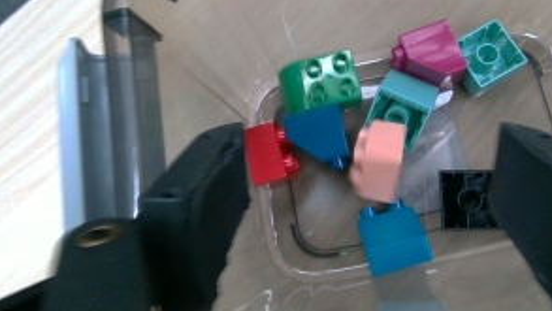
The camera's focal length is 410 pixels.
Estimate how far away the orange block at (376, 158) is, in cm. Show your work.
Physical size ~ 4.3 cm
Opposite edges: (371, 198), (382, 121)
Size in pixels = sqrt((382 - 371)**2 + (198 - 121)**2) = 78 px
Distance = focal length * physical size / size in pixels = 410 * 4.3 / 78 = 22.6 cm
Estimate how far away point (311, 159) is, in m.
0.253
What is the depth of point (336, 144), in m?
0.223
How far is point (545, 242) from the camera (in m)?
0.080
